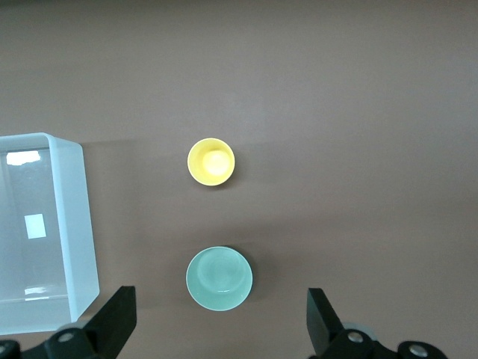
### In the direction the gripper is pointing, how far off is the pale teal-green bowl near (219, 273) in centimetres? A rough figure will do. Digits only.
39

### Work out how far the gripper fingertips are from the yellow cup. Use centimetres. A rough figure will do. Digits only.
39

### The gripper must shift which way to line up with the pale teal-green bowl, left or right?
left

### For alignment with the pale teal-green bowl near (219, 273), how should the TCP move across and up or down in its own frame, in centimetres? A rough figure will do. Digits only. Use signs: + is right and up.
-3, -15

